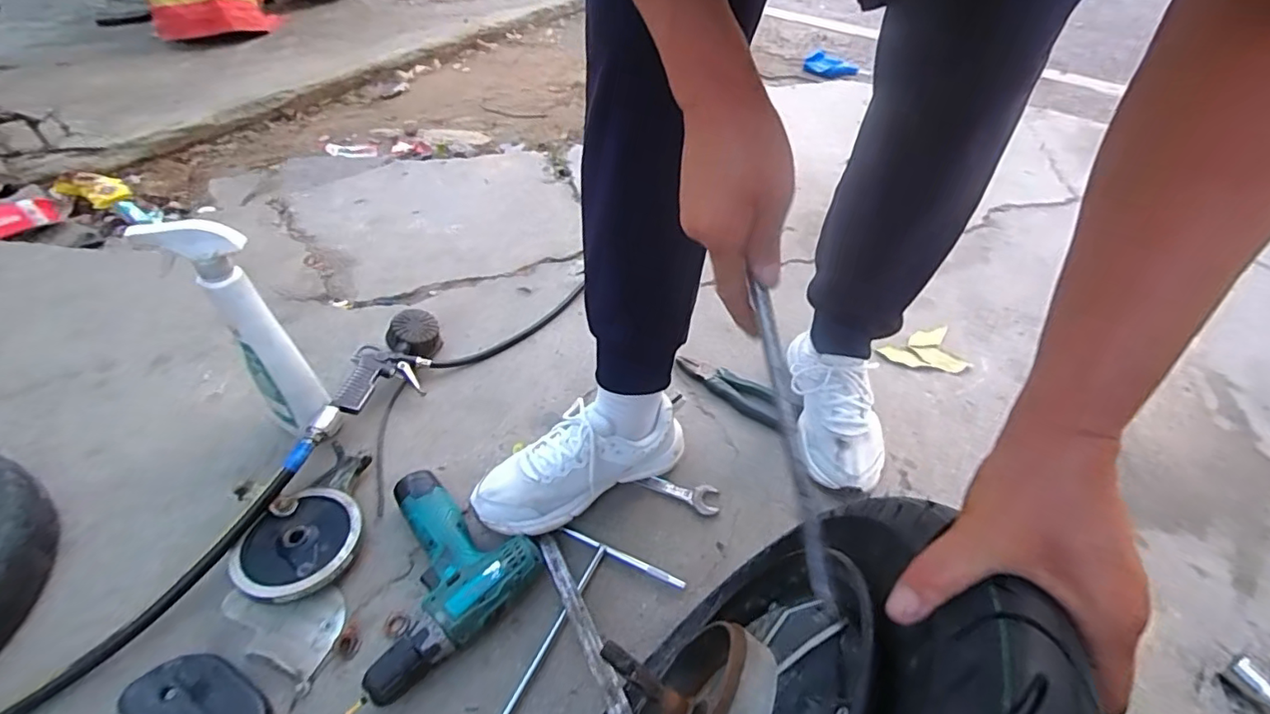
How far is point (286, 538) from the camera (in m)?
0.56
